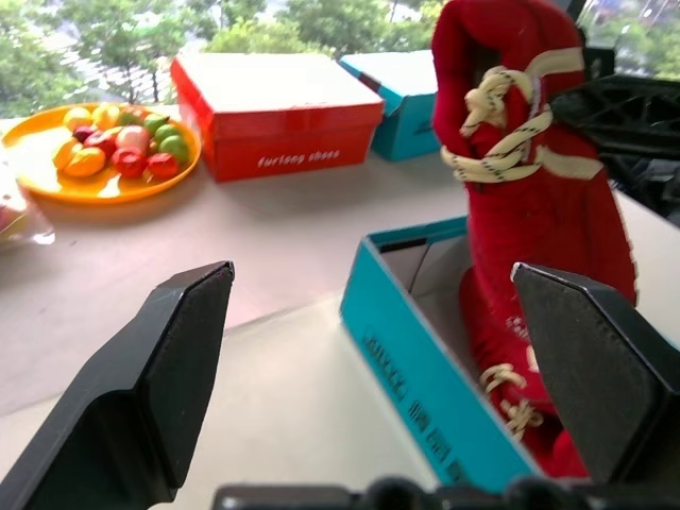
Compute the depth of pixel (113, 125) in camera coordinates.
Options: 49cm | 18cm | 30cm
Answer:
49cm
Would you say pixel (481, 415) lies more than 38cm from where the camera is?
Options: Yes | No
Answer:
No
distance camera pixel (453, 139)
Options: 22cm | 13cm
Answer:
22cm
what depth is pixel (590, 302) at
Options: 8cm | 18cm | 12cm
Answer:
8cm
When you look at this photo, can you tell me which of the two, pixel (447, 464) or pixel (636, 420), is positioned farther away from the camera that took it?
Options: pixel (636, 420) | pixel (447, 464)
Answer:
pixel (447, 464)
